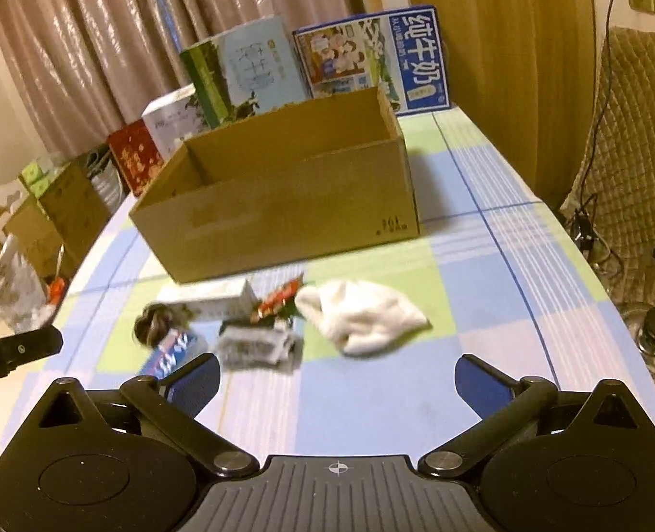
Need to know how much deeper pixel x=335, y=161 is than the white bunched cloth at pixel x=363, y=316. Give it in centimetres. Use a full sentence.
With the white bunched cloth at pixel x=363, y=316 set to zero depth, pixel x=335, y=161 sits at 4.8 centimetres.
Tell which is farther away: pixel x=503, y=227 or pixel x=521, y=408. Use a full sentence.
Depth comparison of pixel x=503, y=227 and pixel x=521, y=408: the farther is pixel x=503, y=227.
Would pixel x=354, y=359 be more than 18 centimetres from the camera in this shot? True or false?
true
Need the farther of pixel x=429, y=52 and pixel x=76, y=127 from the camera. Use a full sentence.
Between pixel x=429, y=52 and pixel x=76, y=127, the more distant from the lens is pixel x=76, y=127.
